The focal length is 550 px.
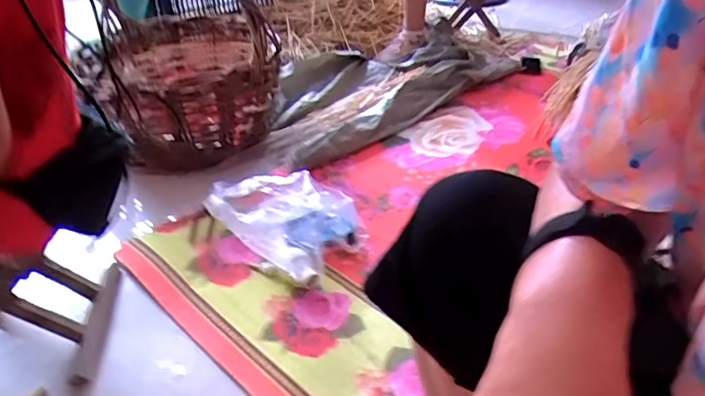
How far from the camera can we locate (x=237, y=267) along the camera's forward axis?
1.061 meters

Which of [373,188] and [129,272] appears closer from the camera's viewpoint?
[129,272]

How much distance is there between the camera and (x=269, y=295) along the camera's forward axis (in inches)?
39.64

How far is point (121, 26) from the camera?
58.24 inches

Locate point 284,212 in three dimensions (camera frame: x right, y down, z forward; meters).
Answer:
(-0.122, 0.025, 0.983)

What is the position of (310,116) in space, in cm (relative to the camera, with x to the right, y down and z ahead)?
(-12.0, -23.1, 154.7)

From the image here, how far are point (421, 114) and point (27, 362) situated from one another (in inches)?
42.58

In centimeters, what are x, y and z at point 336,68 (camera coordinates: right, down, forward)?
(-5.3, -41.2, 173.8)

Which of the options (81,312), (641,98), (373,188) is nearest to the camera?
(641,98)

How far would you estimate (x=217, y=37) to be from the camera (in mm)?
1514

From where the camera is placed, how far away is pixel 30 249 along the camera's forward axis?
69.0 centimetres

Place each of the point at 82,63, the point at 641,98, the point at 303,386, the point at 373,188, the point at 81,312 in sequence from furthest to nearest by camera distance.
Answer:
the point at 82,63 → the point at 373,188 → the point at 81,312 → the point at 303,386 → the point at 641,98

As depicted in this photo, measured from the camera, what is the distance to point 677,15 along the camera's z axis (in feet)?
0.798

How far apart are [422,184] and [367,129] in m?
0.220

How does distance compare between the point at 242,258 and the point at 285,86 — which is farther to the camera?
the point at 285,86

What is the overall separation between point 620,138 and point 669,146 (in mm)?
22

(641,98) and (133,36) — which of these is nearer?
(641,98)

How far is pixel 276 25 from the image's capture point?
1.823m

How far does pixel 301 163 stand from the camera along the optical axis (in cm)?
131.3

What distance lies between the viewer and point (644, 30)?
0.274m

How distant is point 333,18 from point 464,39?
1.982ft

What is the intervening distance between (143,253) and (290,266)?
0.332 metres

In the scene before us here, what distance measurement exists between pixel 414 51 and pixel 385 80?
0.783 feet
